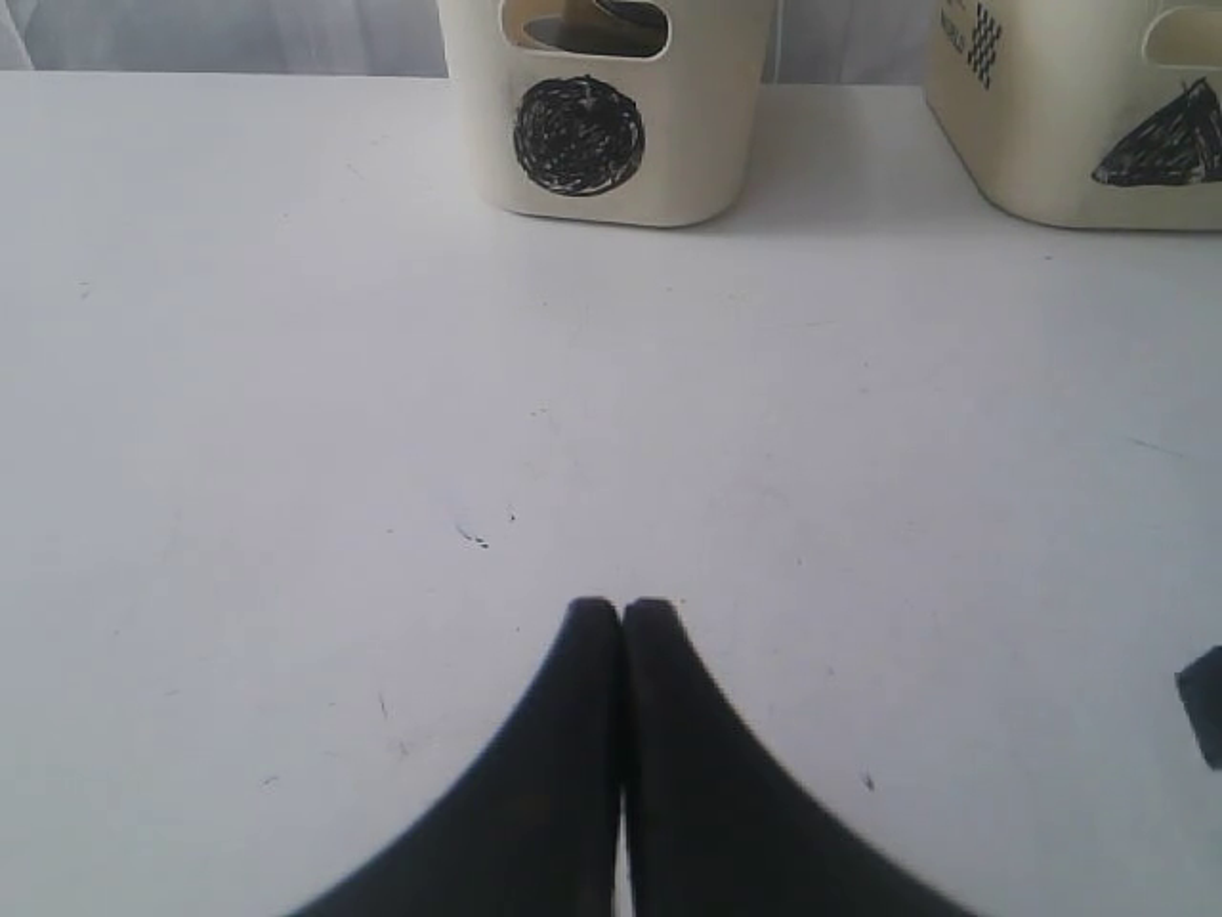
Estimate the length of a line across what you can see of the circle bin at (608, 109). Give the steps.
Physical span ≈ 14.7 cm
Edge pixels: (463, 112), (753, 112)
Apparent span = 753 - 463 = 290 px
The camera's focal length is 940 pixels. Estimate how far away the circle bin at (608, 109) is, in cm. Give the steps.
Depth = focal length × physical span / apparent span = 940 × 14.7 / 290 = 47.6 cm
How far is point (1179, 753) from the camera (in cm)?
26.8
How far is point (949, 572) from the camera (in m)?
0.321
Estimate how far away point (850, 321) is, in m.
0.443
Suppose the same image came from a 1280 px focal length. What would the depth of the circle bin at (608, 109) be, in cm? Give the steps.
Depth = focal length × physical span / apparent span = 1280 × 14.7 / 290 = 64.9 cm
